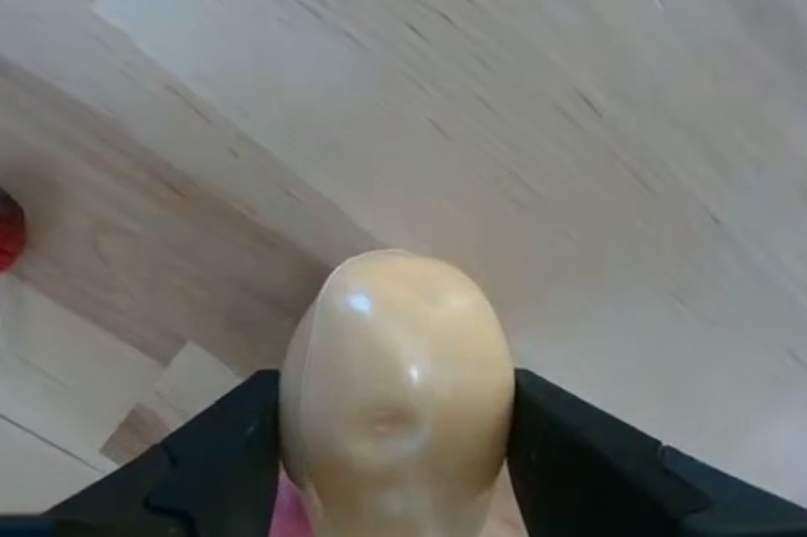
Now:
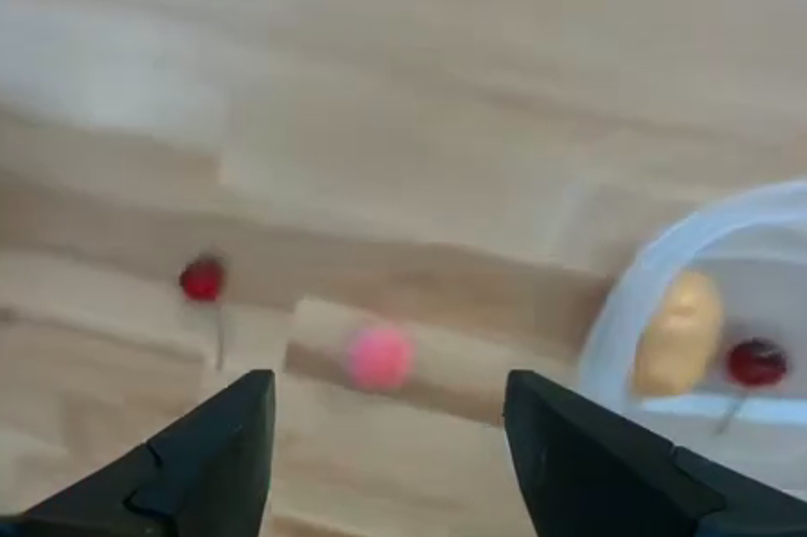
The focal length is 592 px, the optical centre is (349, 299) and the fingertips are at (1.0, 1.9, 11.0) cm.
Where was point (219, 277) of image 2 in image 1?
[7, 237]
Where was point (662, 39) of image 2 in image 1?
out of view
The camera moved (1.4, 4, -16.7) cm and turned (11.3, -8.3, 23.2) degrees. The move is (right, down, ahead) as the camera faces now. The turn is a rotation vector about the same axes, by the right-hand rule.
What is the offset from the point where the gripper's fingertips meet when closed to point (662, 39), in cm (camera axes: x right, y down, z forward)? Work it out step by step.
In image 1: out of view, so can't triangulate
Estimated depth ≈ 24.2 cm
Right of the camera ≈ 13.0 cm
Down from the camera ≈ -10.8 cm
From the fingertips = (right, down, depth) − fingertips = (13.0, -10.8, 24.2) − (1.0, 1.9, 11.0) = (12.0, -12.7, 13.2) cm
If I closed now, would that point be between the fingertips? no
